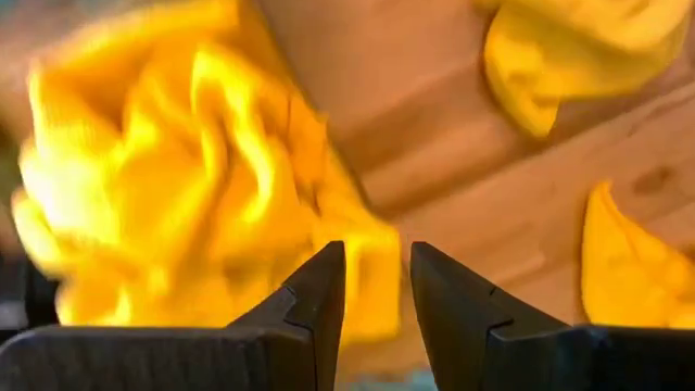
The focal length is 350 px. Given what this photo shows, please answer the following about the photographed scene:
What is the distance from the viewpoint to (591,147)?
0.946ft

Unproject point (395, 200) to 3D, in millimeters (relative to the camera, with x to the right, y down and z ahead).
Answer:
(37, 1, 286)

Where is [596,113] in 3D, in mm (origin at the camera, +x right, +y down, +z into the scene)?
(201, -69, 284)

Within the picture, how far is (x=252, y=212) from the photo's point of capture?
183 mm

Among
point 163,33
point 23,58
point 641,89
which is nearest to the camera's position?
point 163,33

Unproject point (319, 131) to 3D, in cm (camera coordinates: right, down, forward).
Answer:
(-1.9, -4.2, 22.3)

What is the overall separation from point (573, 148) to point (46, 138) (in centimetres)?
35.7

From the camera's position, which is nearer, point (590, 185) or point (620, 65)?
point (620, 65)

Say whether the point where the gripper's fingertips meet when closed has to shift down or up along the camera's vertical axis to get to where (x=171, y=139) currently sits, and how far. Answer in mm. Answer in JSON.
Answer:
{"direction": "up", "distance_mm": 50}

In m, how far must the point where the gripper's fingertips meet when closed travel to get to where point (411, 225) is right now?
0.185

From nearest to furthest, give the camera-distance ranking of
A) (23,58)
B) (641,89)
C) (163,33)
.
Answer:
1. (163,33)
2. (23,58)
3. (641,89)

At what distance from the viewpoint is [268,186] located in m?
0.181

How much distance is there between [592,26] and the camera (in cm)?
24.4

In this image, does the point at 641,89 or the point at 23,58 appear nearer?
the point at 23,58

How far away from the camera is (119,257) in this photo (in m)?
0.173

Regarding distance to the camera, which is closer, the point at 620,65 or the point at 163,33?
the point at 163,33

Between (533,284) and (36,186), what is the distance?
1.166ft

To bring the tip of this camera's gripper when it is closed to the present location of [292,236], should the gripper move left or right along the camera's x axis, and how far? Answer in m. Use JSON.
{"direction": "left", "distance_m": 0.041}

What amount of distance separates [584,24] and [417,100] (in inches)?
4.92

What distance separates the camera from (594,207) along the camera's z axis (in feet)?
0.933

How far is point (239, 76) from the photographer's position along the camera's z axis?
0.177 metres

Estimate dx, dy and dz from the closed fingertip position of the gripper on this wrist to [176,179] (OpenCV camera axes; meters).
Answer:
(-0.100, -0.029, 0.072)

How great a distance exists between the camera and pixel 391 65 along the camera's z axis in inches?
10.57

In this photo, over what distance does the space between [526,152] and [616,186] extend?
8.7 cm

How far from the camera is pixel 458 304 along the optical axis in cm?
7.1

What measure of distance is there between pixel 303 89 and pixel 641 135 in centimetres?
28.0

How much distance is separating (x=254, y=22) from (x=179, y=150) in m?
0.080
